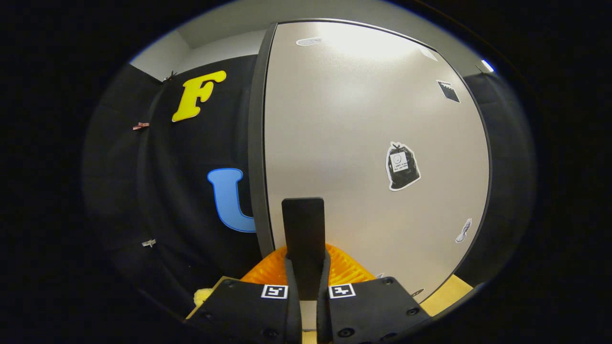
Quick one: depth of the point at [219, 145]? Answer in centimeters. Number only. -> 54.0
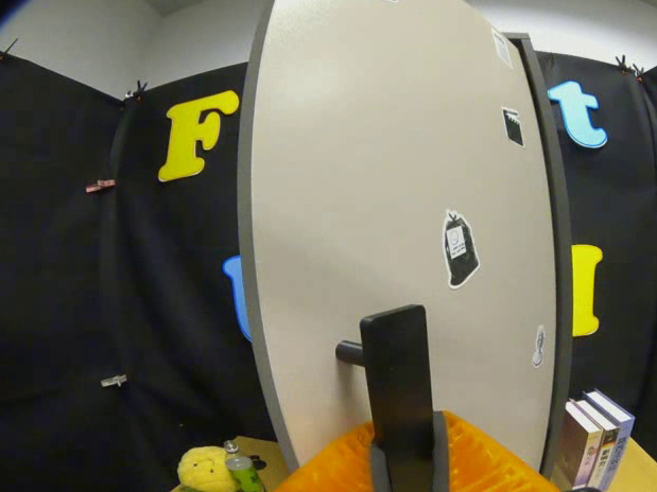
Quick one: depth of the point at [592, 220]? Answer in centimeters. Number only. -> 78.1
